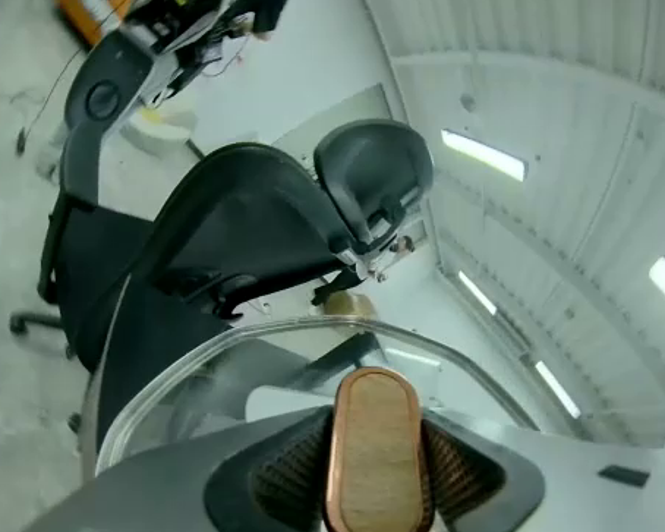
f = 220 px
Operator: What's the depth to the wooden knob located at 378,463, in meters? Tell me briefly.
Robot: 0.062 meters or so.
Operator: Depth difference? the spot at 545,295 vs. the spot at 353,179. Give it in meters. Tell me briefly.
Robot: 1.882 meters more distance.
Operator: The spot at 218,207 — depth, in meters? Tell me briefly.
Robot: The camera is 0.240 meters from the spot at 218,207.
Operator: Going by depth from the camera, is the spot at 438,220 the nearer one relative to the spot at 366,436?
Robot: no
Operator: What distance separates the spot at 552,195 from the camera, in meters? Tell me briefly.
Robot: About 1.489 meters.
